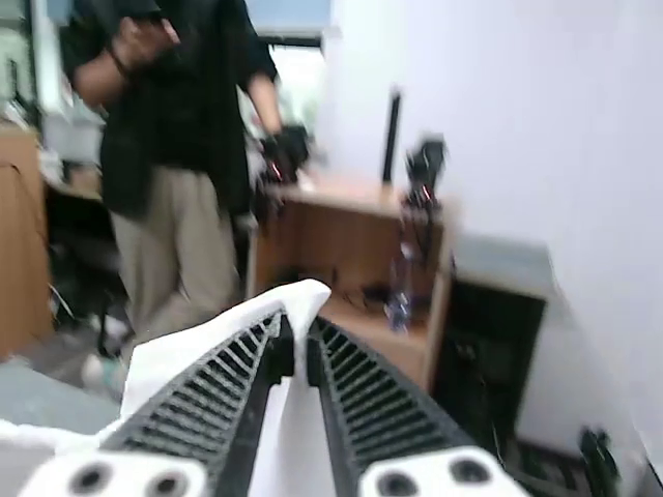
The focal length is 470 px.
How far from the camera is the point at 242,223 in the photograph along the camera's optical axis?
4.080 feet

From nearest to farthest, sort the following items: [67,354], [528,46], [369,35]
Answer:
[528,46] → [369,35] → [67,354]

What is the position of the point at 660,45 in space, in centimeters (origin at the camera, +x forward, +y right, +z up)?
(115.7, 82.7, 49.1)

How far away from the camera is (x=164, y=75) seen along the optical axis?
3.644 ft

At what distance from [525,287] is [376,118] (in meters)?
0.74

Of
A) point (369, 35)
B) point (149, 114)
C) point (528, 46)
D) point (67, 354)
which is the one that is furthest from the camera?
point (67, 354)

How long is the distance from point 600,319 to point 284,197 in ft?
3.14

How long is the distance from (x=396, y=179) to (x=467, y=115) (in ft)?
0.97

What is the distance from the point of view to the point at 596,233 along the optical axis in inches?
51.59

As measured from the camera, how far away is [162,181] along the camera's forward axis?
116.9 cm

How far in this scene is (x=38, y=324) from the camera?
176.5 cm

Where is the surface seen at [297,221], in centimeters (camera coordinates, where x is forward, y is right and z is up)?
(132.8, -8.1, 6.2)

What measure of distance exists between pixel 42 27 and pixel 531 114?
2181mm

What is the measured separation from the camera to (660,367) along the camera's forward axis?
1.28 meters

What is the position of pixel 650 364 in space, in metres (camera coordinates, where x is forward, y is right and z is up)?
(1.293, 0.889, -0.336)

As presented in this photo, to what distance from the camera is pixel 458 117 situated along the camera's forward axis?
142.7cm

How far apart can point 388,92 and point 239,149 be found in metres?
0.58

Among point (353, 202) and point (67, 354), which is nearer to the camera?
point (353, 202)

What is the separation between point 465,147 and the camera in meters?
1.43

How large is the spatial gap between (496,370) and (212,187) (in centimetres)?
87.7

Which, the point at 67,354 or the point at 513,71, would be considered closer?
the point at 513,71

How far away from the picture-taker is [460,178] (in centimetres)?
145.9

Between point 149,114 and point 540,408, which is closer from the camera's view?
point 149,114
